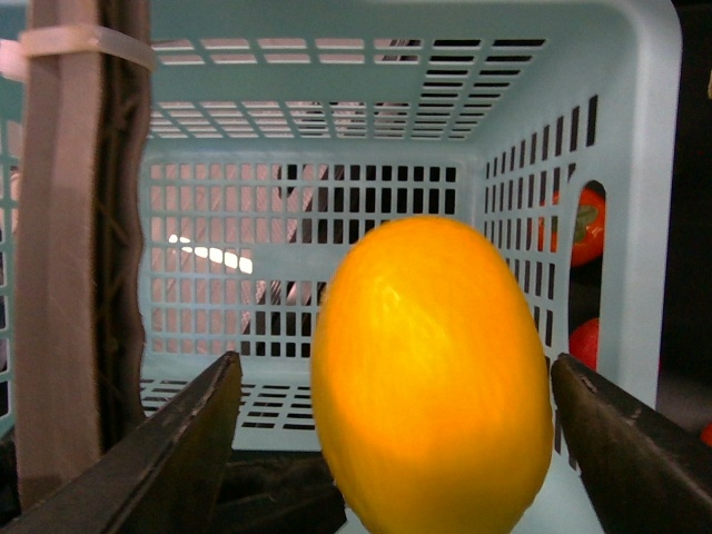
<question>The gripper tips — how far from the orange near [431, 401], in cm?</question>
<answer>2.0 cm</answer>
